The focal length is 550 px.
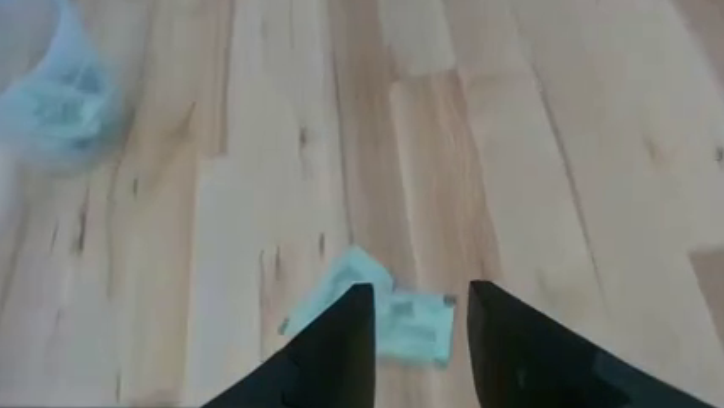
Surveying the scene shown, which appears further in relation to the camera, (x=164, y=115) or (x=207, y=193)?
(x=164, y=115)

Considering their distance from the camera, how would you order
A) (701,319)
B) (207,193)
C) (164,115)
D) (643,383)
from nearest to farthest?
1. (643,383)
2. (701,319)
3. (207,193)
4. (164,115)

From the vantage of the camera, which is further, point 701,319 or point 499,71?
point 499,71

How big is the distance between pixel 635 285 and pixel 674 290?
17 millimetres

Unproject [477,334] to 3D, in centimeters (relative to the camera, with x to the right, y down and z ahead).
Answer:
(2.1, 2.3, 9.6)

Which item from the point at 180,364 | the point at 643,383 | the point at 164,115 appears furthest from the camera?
the point at 164,115

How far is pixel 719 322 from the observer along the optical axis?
0.237 m

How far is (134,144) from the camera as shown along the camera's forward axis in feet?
1.248

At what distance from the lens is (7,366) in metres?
0.319

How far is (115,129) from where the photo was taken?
1.242 feet

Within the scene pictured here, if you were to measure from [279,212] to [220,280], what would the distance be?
0.051 m

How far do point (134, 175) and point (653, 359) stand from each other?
1.053 feet

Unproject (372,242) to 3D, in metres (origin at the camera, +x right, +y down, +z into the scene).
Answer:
(0.006, 0.021, 0.300)

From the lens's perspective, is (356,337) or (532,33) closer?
(356,337)

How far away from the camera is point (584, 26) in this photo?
333 mm

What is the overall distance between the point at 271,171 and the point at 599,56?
20.8 centimetres

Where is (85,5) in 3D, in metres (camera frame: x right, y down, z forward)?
(-0.235, -0.168, 0.472)

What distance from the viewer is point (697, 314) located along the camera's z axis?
241 millimetres

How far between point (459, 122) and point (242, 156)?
5.40 inches

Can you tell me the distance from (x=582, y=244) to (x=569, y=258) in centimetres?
1.0

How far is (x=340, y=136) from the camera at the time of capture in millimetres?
340

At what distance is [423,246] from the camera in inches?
11.49

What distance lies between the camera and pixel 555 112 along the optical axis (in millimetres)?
310
